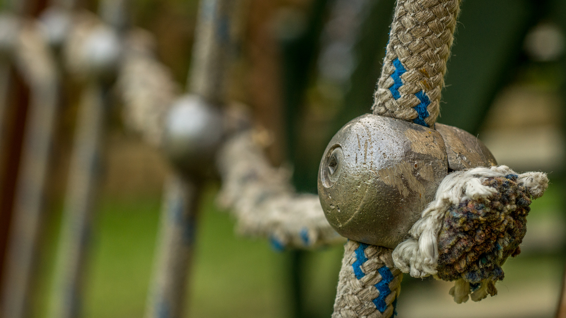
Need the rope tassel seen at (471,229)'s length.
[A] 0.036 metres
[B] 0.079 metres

A

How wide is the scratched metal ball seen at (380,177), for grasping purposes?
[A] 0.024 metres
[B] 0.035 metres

B

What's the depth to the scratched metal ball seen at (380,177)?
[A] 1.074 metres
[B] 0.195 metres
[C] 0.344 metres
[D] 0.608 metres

B

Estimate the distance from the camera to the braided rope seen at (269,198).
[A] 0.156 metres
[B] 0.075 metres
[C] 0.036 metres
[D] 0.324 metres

D

